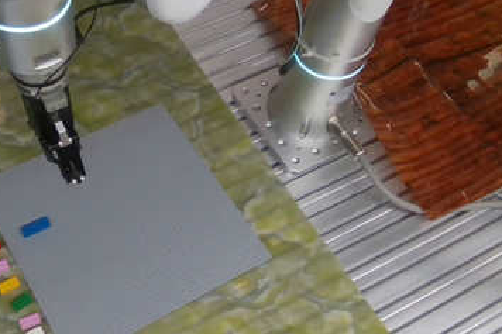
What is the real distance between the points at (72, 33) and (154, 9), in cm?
13.7
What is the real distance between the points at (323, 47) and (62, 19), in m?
0.48
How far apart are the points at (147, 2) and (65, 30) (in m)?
0.12
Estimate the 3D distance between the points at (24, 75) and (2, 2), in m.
0.11
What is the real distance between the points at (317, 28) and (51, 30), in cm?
48.8
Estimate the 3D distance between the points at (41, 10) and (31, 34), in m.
0.03
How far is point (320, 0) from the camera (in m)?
0.98
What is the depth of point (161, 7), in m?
0.63
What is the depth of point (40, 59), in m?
0.72
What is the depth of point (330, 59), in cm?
104.6
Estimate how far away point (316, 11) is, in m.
1.00
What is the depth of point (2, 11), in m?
0.66
